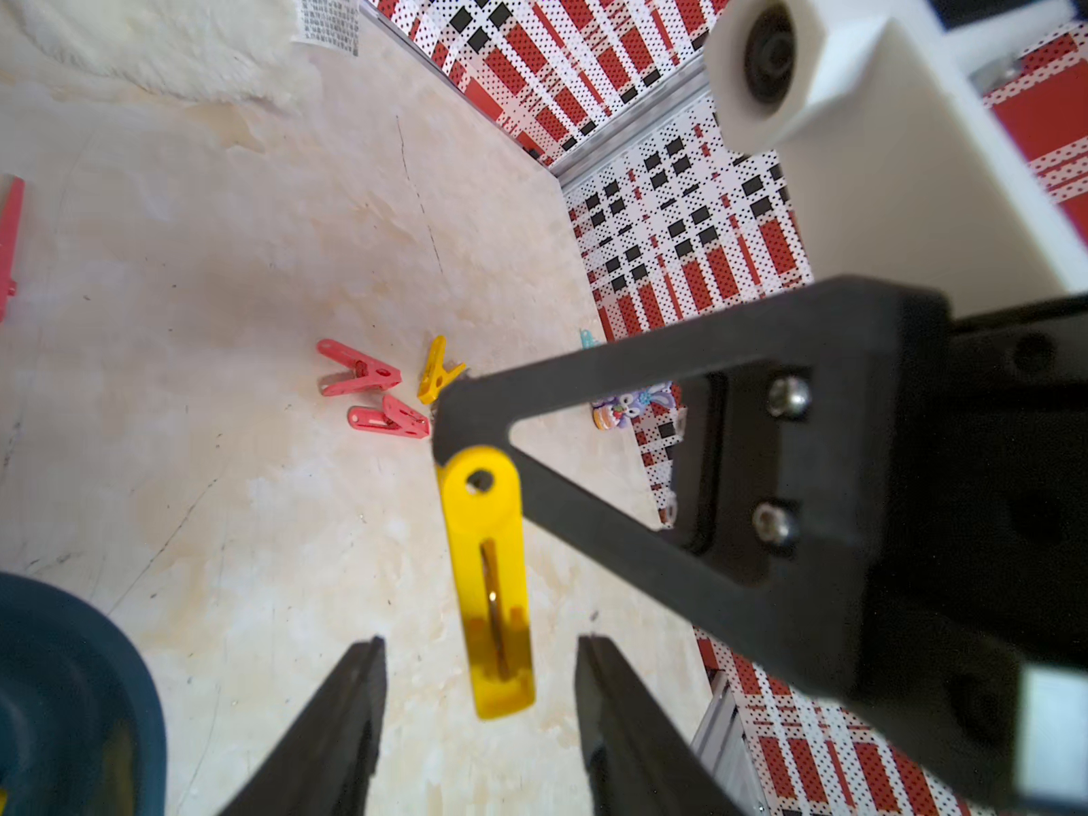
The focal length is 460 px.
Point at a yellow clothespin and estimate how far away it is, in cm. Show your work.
Location: (479, 477)
Endpoints: (455, 587), (525, 575)
Apparent size = sqrt((525 - 455)**2 + (587 - 575)**2) = 71 px
Physical size ~ 1.2 cm
Depth = focal length * physical size / apparent size = 460 * 1.2 / 71 = 7.8 cm
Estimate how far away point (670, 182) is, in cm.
66.9
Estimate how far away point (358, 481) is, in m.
0.259
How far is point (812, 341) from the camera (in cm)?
7.1
